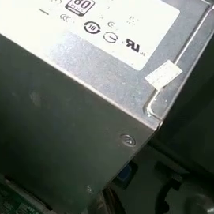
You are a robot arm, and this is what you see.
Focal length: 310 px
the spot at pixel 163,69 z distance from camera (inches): 4.9
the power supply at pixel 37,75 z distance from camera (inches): 4.8
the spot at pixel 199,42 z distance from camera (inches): 5.4
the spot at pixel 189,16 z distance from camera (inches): 5.7
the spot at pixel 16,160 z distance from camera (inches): 7.9
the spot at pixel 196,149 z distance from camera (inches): 10.3
